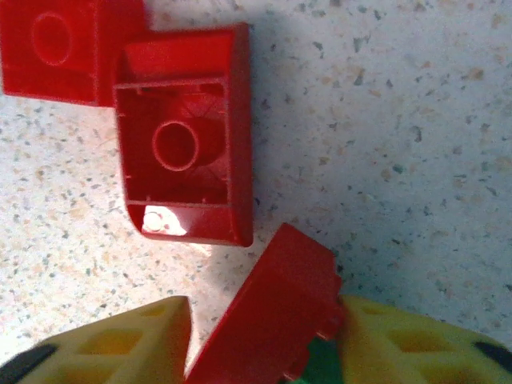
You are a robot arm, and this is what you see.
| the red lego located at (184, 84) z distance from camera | 75 millimeters |
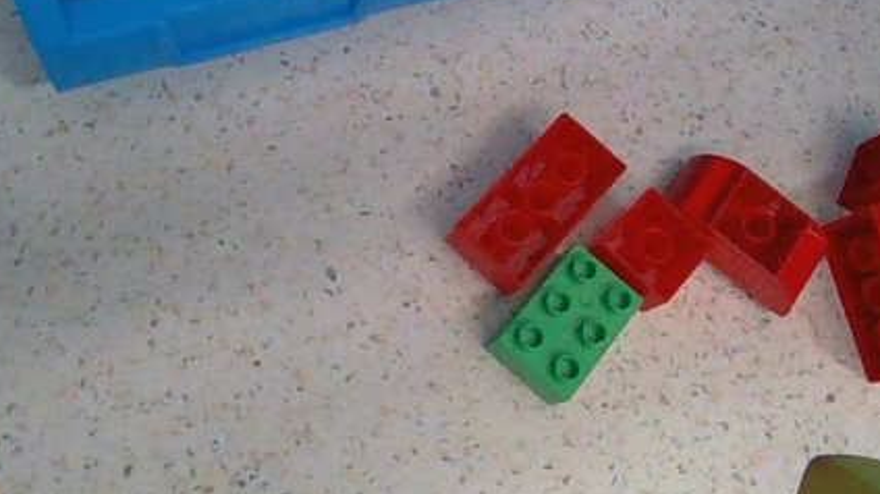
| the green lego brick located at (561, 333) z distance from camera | 280 millimeters |
